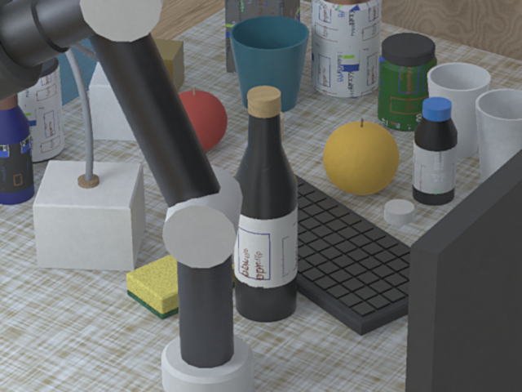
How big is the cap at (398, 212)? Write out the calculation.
Physical span: about 3.0 cm
Endpoints: (384, 212), (413, 212)
Span in pixels = 413 - 384 = 29 px
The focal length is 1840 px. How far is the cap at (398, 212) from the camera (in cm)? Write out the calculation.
Distance from the camera = focal length * physical span / span in pixels = 1840 * 3.0 / 29 = 190.3 cm
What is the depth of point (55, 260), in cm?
184.0
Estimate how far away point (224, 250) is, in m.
1.563
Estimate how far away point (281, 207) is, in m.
1.702
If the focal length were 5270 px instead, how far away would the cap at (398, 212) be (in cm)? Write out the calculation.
Distance from the camera = focal length * physical span / span in pixels = 5270 * 3.0 / 29 = 545.2 cm
